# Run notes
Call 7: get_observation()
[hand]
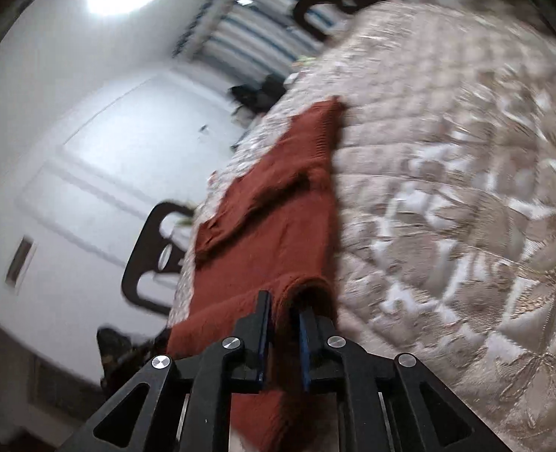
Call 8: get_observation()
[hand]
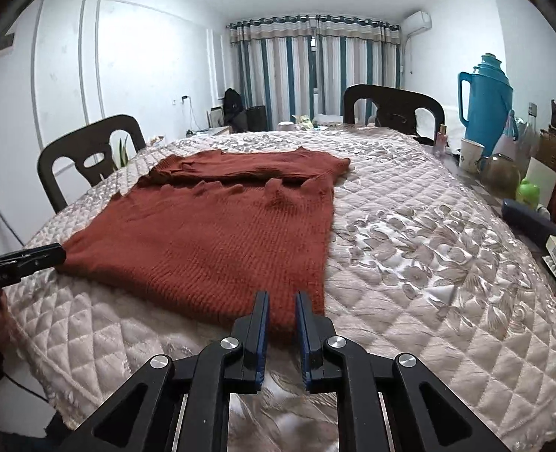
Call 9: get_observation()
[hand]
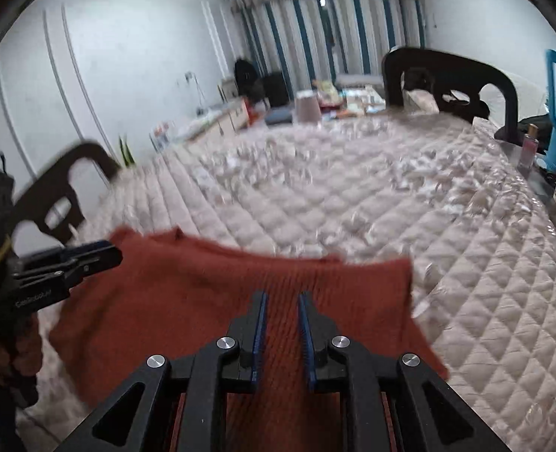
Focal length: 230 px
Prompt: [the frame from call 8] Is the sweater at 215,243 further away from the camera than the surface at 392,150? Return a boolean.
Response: False

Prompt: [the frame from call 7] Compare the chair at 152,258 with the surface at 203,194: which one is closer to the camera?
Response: chair at 152,258

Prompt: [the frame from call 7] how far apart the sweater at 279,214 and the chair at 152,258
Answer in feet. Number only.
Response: 2.0

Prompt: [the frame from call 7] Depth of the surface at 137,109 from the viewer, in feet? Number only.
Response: 6.9

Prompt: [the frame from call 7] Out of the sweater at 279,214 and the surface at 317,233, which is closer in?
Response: surface at 317,233

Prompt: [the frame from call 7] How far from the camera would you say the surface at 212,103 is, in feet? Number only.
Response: 10.1

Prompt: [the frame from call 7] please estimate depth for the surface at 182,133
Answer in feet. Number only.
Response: 7.8

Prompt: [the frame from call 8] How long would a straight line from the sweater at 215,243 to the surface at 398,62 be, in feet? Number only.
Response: 15.5

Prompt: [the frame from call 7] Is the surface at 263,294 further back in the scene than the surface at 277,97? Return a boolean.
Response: False

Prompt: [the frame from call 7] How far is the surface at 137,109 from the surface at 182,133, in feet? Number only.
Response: 2.3

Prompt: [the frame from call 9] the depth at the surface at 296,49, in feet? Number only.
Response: 9.9

